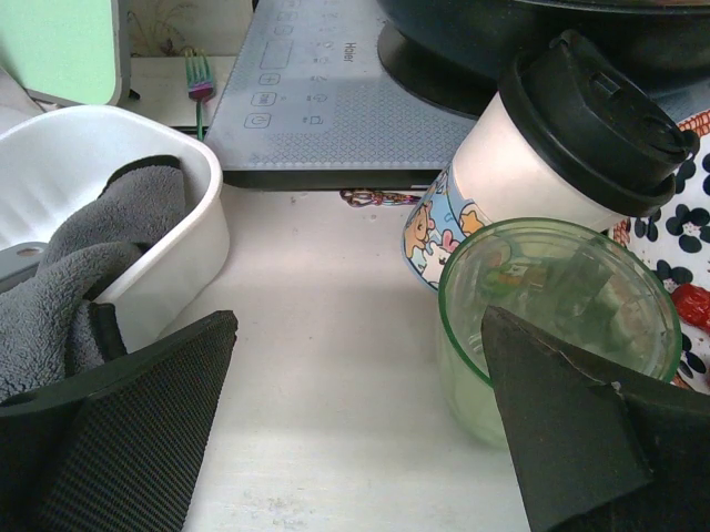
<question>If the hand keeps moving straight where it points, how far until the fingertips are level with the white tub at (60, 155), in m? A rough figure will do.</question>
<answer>About 0.17 metres</answer>
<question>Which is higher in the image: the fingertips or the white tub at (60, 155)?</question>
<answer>The white tub at (60, 155)</answer>
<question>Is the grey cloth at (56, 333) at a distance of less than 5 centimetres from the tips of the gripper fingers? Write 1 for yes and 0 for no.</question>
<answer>0</answer>
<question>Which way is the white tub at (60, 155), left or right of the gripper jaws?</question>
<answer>Left</answer>
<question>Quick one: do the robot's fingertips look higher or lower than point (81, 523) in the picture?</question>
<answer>Higher</answer>
